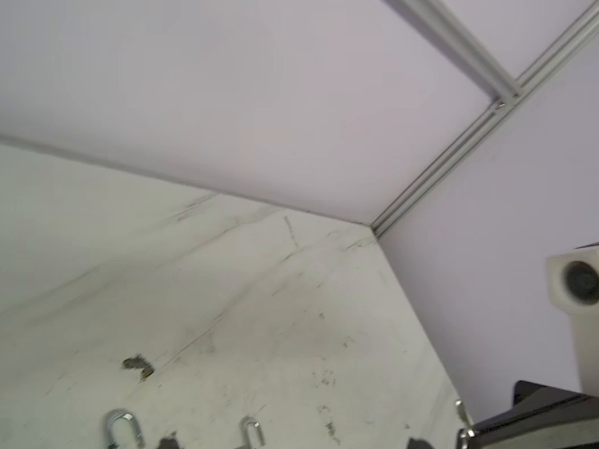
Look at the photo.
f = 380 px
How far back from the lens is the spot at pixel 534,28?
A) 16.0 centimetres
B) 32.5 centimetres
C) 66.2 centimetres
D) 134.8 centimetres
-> C)
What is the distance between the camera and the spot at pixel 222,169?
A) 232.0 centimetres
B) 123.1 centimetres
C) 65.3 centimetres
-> C)
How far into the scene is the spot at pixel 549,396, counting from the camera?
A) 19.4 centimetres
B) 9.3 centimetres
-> A)
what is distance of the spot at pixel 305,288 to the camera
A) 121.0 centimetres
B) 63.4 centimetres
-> B)
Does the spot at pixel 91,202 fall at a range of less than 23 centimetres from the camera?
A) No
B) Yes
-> A)
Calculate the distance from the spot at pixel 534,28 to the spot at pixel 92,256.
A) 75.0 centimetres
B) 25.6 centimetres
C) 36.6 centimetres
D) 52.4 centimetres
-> A)
